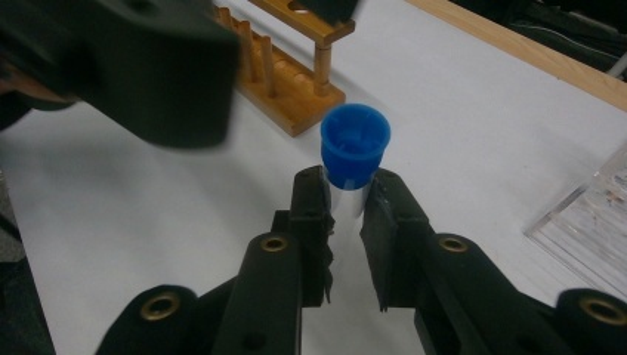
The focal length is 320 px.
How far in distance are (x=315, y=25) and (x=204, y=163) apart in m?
0.142

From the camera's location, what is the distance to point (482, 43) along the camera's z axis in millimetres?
398

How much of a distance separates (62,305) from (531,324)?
9.74 inches

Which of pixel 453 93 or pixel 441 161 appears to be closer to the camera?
pixel 441 161

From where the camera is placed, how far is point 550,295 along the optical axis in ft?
0.695

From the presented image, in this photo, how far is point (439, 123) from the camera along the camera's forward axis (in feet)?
1.012

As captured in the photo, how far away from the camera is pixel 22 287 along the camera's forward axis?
213mm

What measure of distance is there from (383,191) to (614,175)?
0.183 meters

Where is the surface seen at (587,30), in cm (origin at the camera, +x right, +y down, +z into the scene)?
(140.6, -75.1, 163.7)

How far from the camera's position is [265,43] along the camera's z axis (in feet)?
0.846

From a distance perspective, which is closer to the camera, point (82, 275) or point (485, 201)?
point (82, 275)

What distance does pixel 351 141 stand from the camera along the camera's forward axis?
0.070m

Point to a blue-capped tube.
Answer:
[355,148]

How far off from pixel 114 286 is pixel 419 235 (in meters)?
0.211

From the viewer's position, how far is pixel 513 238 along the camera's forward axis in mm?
236

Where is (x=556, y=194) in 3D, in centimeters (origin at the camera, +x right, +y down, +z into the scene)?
(20.0, 1.4, 26.2)

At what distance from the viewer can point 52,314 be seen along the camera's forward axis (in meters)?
0.194

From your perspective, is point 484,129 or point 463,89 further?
point 463,89
